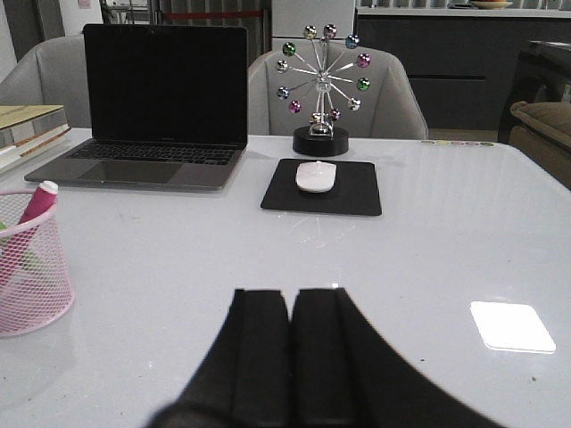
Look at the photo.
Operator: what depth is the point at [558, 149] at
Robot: Maybe 1321 millimetres.
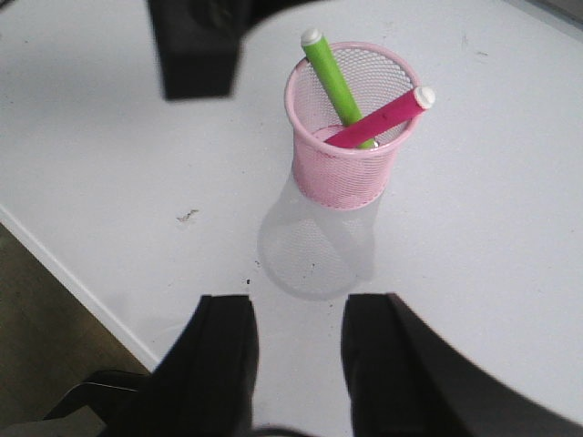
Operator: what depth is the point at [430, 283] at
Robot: Maybe 345 millimetres.
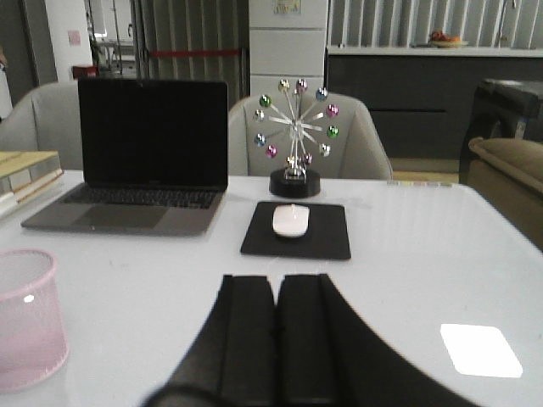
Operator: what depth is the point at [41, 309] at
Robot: Maybe 380 millimetres.
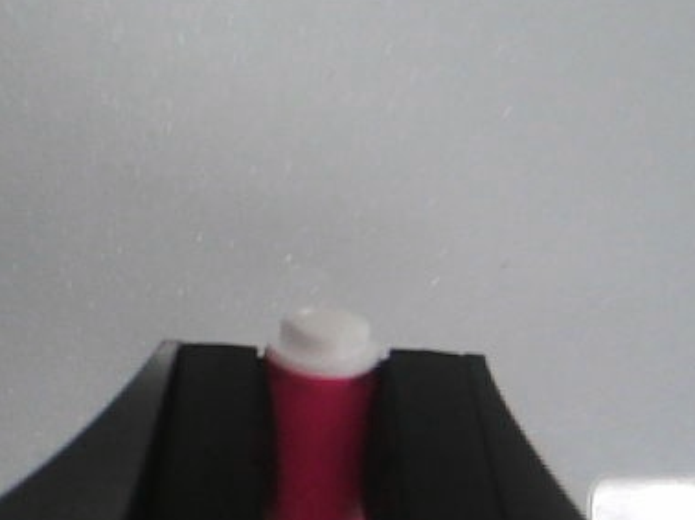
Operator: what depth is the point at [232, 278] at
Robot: Maybe 175 millimetres.
